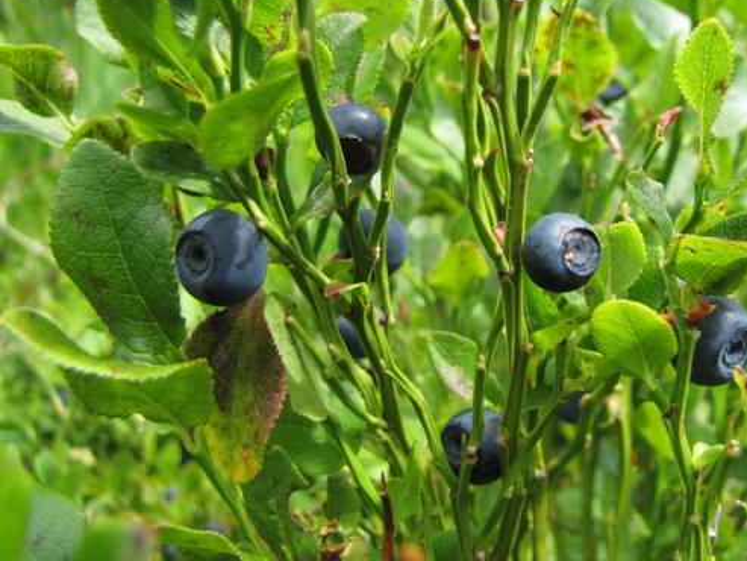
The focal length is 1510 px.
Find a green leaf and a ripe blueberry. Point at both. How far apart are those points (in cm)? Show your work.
Green leaf: at (118, 247), depth ≈ 12.8 cm
Ripe blueberry: at (221, 258), depth ≈ 12.3 cm
Difference in the image plane ≈ 1.0 cm
Depth difference = 12.8 − 12.3 = 0.5 cm
Total distance = √(difference in the image plane² + depth difference²) = √(1.0² + 0.5²) = 1.1 cm
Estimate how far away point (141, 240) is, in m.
0.128
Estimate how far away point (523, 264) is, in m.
0.131
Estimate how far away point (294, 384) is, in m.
0.135
